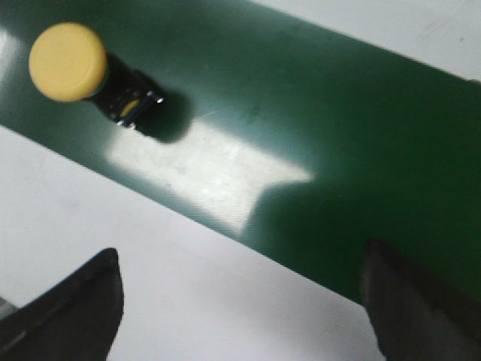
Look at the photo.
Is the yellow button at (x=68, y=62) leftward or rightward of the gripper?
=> Left
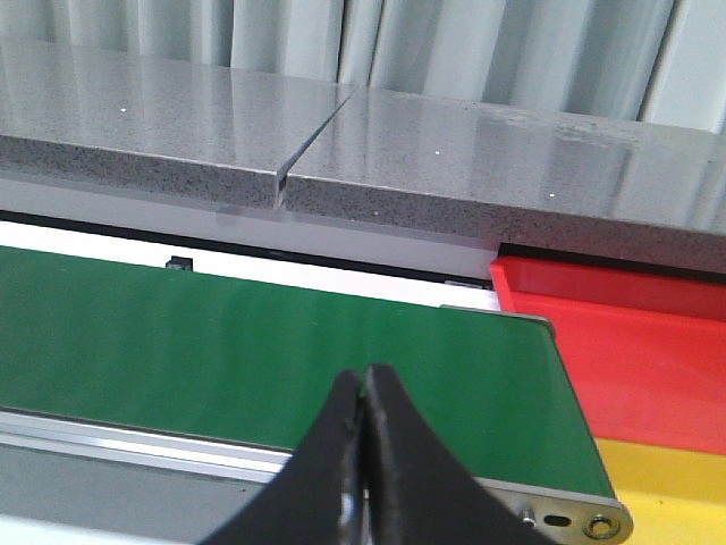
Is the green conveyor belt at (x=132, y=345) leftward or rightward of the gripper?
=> Left
